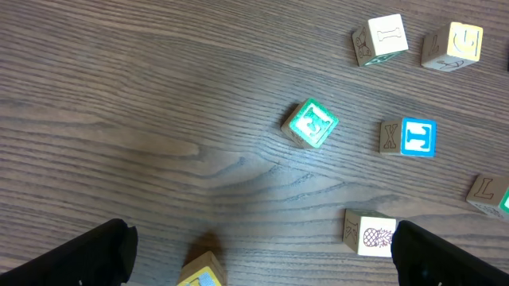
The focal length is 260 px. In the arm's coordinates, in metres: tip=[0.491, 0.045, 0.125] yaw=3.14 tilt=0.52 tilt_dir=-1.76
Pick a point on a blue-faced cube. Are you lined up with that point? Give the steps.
Blue-faced cube: at (407, 133)
Going straight down, the gripper lands at: (237, 191)
Gap right in the picture ≈ 0.136 m
Gap up in the picture ≈ 0.049 m
Picture right, in the arm's axes = (cos(yaw), sin(yaw)) = (cos(3.14), sin(3.14)) = (-1.000, 0.002)
Picture up, in the arm's axes = (-sin(yaw), cos(yaw)) = (-0.002, -1.000)
Move = gap right · picture right + gap up · picture up = 0.136 · (-1.000, 0.002) + 0.049 · (-0.002, -1.000) = (-0.136, -0.049) m
Goal = tip + move = (0.491, 0.045) + (-0.136, -0.049) = (0.355, -0.004) m
Distance to move = √((-0.136)² + (-0.049)²) = 0.145 m
Lined up (within 0.02 m)? 0.145 ≥ 0.02, so no
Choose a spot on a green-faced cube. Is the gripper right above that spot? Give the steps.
Green-faced cube: at (310, 124)
Going straight down, the gripper lands at: (237, 191)
Gap right in the picture ≈ 0.055 m
Gap up in the picture ≈ 0.055 m
Picture right, in the arm's axes = (cos(yaw), sin(yaw)) = (cos(3.14), sin(3.14)) = (-1.000, 0.002)
Picture up, in the arm's axes = (-sin(yaw), cos(yaw)) = (-0.002, -1.000)
Move = gap right · picture right + gap up · picture up = 0.055 · (-1.000, 0.002) + 0.055 · (-0.002, -1.000) = (-0.055, -0.055) m
Goal = tip + move = (0.491, 0.045) + (-0.055, -0.055) = (0.436, -0.010) m
Distance to move = √((-0.055)² + (-0.055)²) = 0.078 m
Lined up (within 0.02 m)? 0.078 ≥ 0.02, so no
